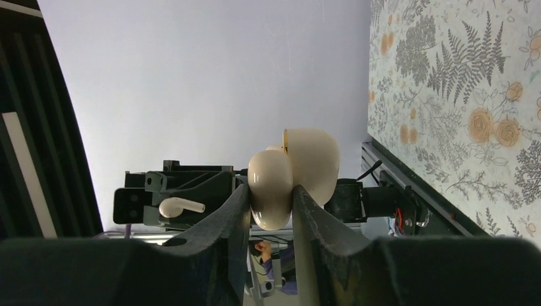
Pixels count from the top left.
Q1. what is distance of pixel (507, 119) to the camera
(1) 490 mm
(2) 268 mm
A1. (2)

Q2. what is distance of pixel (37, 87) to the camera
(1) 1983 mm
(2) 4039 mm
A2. (1)

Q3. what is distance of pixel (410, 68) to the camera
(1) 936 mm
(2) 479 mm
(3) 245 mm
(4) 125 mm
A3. (2)

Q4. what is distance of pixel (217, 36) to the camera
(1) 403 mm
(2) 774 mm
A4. (2)

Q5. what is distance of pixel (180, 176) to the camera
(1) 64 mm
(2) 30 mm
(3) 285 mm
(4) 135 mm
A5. (3)

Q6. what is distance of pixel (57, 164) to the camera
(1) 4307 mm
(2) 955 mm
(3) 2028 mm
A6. (3)

